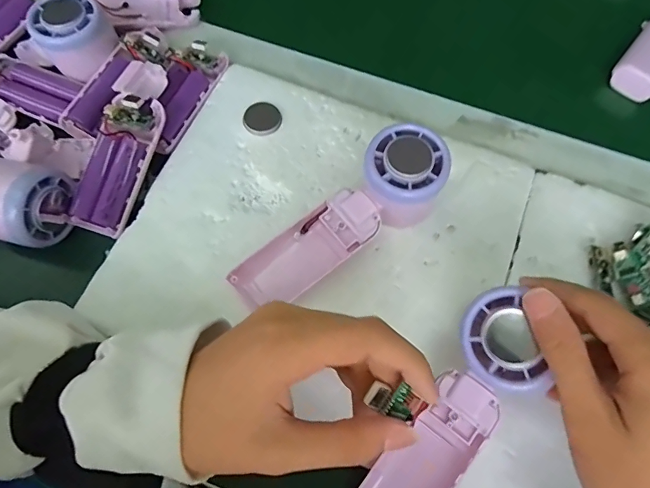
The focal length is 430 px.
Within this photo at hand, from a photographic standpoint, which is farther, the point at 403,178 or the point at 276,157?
the point at 276,157

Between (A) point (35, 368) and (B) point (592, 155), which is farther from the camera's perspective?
(B) point (592, 155)

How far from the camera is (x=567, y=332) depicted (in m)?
0.203

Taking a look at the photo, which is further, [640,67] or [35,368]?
[640,67]

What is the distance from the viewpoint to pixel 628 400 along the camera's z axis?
0.183m

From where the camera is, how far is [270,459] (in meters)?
0.193

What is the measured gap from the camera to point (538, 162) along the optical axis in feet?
1.133

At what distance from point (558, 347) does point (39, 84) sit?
427 millimetres

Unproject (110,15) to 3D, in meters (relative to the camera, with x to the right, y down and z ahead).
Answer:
(-0.184, -0.197, 0.384)

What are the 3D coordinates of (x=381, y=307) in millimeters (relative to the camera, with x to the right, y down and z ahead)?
(39, 44, 293)

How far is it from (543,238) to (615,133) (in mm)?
661

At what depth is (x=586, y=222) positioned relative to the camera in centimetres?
31.8

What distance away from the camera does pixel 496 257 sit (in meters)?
0.311

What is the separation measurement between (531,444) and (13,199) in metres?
0.363

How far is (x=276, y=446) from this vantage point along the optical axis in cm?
19.2

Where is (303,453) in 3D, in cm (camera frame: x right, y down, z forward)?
(-0.9, 9.3, 19.2)

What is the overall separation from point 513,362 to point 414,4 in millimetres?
701

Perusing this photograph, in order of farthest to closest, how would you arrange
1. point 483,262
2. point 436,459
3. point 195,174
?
point 195,174 > point 483,262 > point 436,459

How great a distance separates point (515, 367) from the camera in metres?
0.223

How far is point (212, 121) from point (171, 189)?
0.217ft

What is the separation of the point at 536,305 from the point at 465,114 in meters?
0.210

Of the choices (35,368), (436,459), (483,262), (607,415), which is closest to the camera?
(607,415)

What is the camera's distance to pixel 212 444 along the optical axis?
189 millimetres
